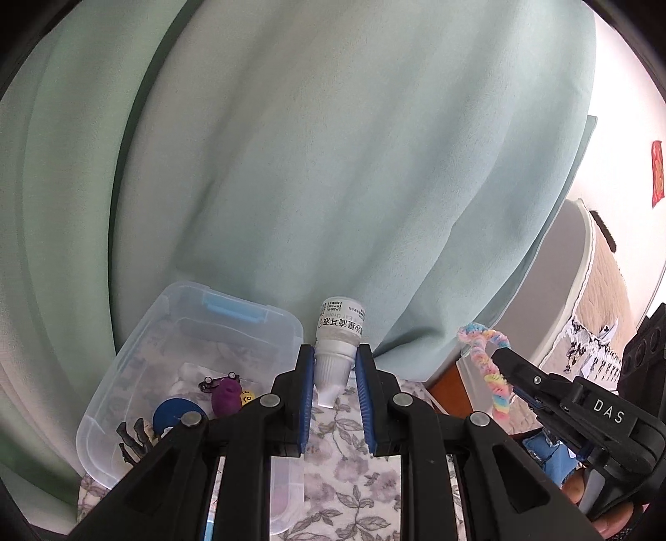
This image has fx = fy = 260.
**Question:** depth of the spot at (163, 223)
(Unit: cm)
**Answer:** Around 26.5 cm.

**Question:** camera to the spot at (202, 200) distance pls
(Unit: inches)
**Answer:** The camera is 11.9 in from the spot at (202, 200).

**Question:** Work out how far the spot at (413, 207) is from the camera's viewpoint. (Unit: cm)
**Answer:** Looks like 30.2 cm.

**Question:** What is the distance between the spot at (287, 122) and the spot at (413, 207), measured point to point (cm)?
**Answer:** Close to 18.4 cm.

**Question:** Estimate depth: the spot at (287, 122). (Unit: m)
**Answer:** Approximately 0.240 m.

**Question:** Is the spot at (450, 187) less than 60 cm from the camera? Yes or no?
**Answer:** Yes

